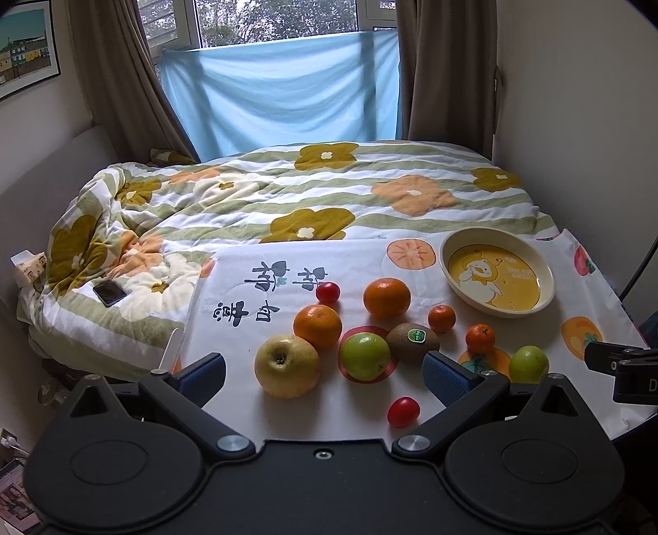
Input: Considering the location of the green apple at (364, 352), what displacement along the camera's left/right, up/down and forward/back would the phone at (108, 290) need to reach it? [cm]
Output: 69.8 centimeters to the right, 5.4 centimeters down and 44.9 centimeters back
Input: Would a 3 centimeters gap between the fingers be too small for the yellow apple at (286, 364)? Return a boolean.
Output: true
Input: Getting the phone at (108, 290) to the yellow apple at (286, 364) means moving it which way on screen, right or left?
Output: right
